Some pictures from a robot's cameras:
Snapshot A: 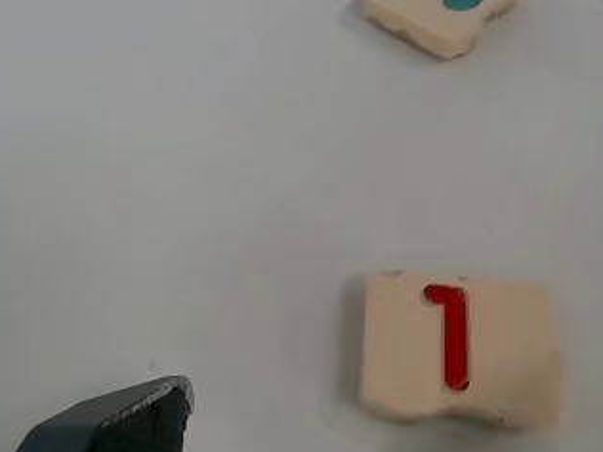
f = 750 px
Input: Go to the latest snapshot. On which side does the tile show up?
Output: right
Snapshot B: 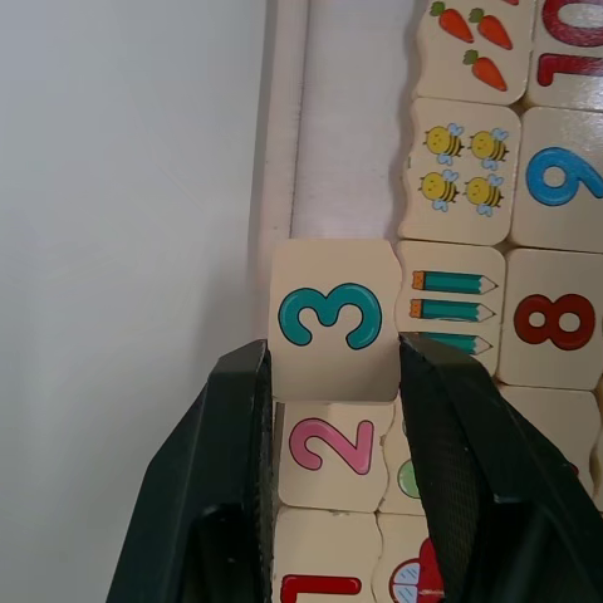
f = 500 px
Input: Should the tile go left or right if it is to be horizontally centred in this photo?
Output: left
